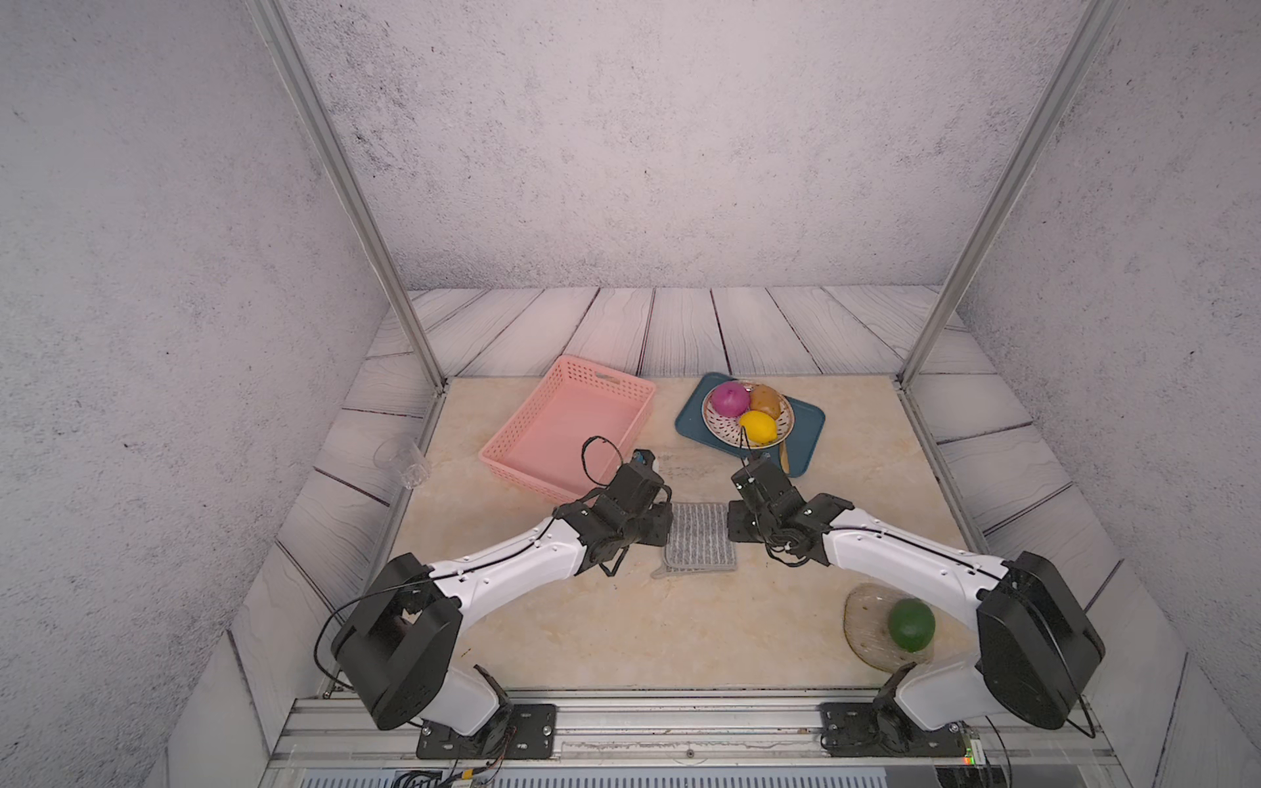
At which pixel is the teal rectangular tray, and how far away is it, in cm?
(691, 421), 114.3 cm
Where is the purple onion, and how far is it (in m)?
(728, 399), 1.109 m
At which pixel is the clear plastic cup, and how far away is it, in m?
(403, 456), 1.048 m
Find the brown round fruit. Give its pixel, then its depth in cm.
(761, 396), 112.5 cm
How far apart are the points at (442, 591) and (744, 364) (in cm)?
94.5
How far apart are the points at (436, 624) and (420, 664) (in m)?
0.033
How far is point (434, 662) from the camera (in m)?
0.434
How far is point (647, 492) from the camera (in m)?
0.672
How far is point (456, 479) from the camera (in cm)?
105.5
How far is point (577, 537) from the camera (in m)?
0.589
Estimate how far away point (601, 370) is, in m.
1.163
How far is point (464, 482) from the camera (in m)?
1.050
